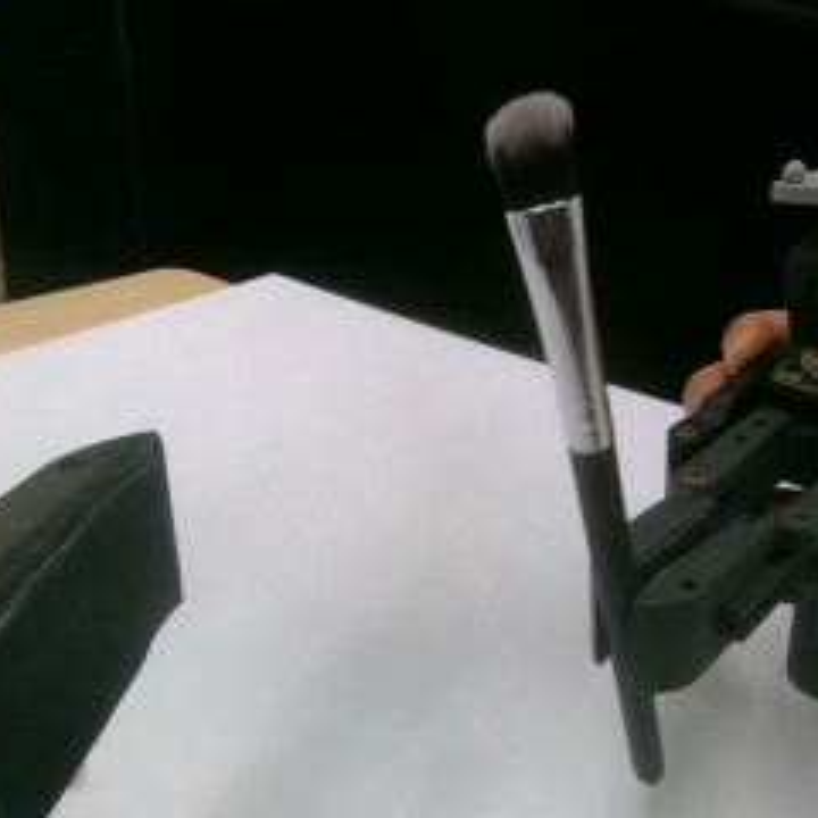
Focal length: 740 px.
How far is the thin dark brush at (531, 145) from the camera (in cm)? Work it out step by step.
Actual span ≈ 1.2 cm
Edge pixels: (524, 98), (541, 202)
Apparent span = √((541 − 524)² + (202 − 98)²) = 105 px
Distance from the camera = focal length × actual span / apparent span = 740 × 1.2 / 105 = 8.5 cm
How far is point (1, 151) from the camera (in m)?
1.181
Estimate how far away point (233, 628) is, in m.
0.260
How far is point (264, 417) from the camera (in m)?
0.402
